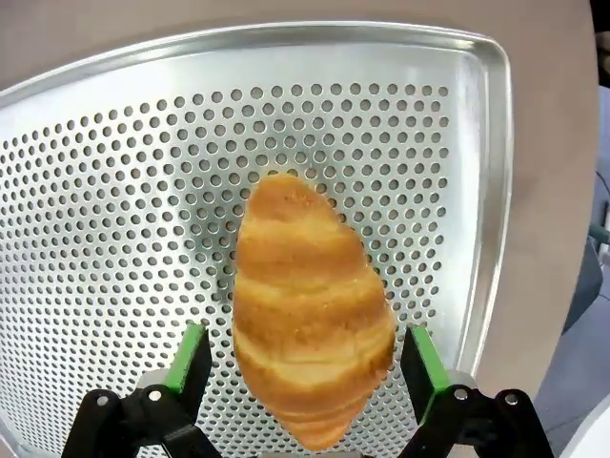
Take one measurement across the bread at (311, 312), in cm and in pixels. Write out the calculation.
Physical size ≈ 6.4 cm
Edges: (233, 312), (392, 312)
Apparent size = 392 − 233 = 159 px
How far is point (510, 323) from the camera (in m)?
0.183
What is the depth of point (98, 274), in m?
0.152
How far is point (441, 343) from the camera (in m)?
0.180
